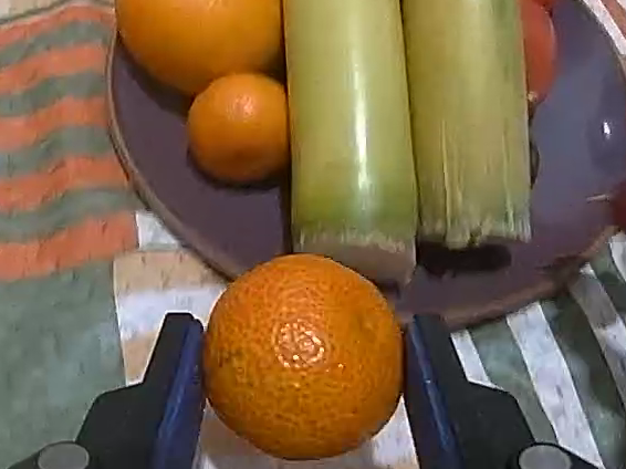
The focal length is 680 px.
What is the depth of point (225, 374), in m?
0.108
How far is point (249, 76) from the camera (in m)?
0.203
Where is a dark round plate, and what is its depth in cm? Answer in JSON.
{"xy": [585, 133], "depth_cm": 23.5}
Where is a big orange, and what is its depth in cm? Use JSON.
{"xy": [303, 357], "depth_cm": 10.5}
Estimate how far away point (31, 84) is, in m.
0.225
